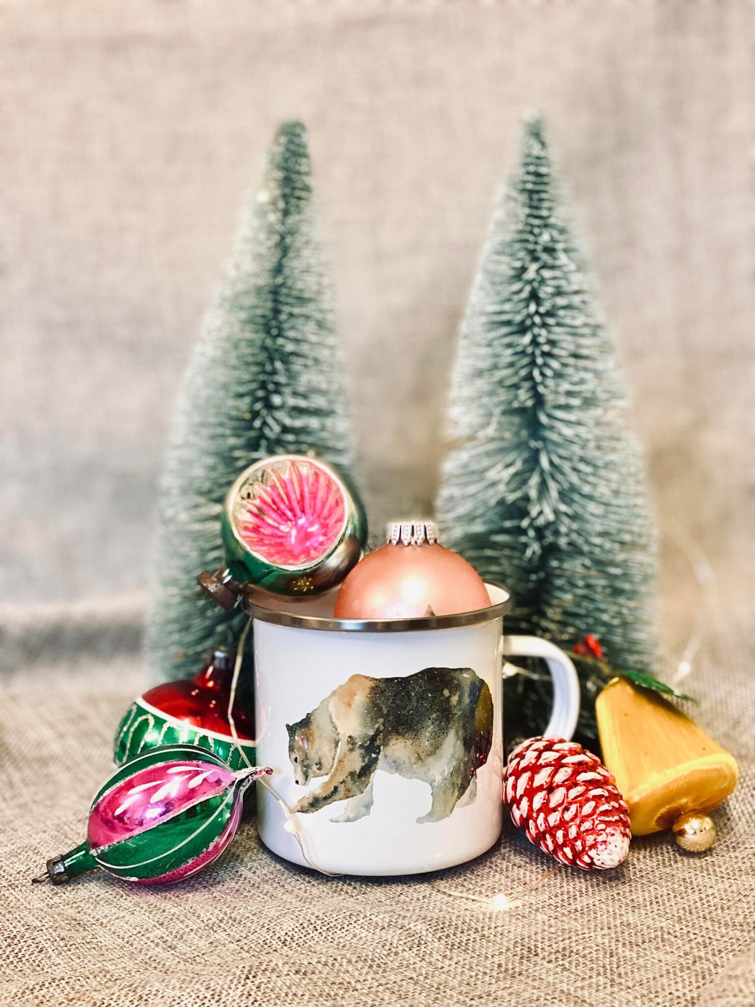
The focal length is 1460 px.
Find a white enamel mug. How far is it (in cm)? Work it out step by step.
Position in the image: (387, 732)
Opposite edges: (258, 789), (569, 660)
Size in pixels = √((569 − 258)² + (789 − 660)²) = 337 px
True size ≈ 10.7 cm
Distance from the camera = focal length × true size ÷ size in pixels = 1460 × 10.7 ÷ 337 = 46.4 cm
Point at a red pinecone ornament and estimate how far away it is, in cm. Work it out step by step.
Position in the image: (567, 802)
Opposite edges: (517, 747), (620, 862)
Size in pixels = √((620 − 517)² + (862 − 747)²) = 154 px
True size ≈ 5.0 cm
Distance from the camera = focal length × true size ÷ size in pixels = 1460 × 5.0 ÷ 154 = 47.4 cm
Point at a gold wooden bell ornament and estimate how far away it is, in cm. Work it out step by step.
Position in the image: (663, 764)
Opposite edges: (609, 684), (713, 841)
Size in pixels = √((713 − 609)² + (841 − 684)²) = 188 px
True size ≈ 6.3 cm
Distance from the camera = focal length × true size ÷ size in pixels = 1460 × 6.3 ÷ 188 = 48.9 cm
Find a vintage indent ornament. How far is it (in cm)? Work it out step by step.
Position in the image: (291, 527)
Opposite edges: (200, 581), (361, 507)
Size in pixels = √((361 − 200)² + (581 − 507)²) = 177 px
True size ≈ 6.1 cm
Distance from the camera = focal length × true size ÷ size in pixels = 1460 × 6.1 ÷ 177 = 50.3 cm
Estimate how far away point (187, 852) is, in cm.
45.7
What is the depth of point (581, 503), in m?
0.562
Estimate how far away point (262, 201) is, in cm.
59.4
